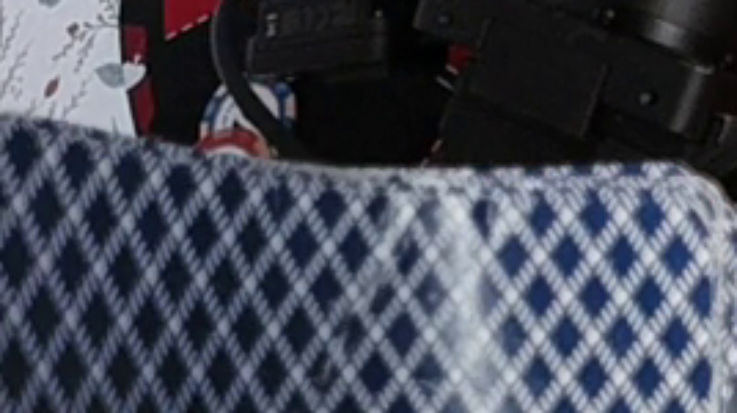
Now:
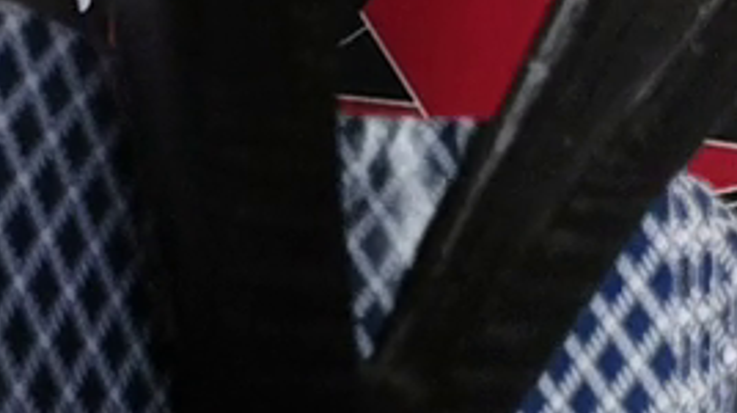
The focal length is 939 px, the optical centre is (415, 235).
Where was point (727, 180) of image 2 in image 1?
out of view
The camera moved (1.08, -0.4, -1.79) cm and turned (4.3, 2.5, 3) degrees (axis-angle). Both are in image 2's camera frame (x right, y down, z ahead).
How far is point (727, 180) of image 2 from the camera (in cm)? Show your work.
In image 1: out of view, so can't triangulate
Depth by eye ≈ 27.7 cm
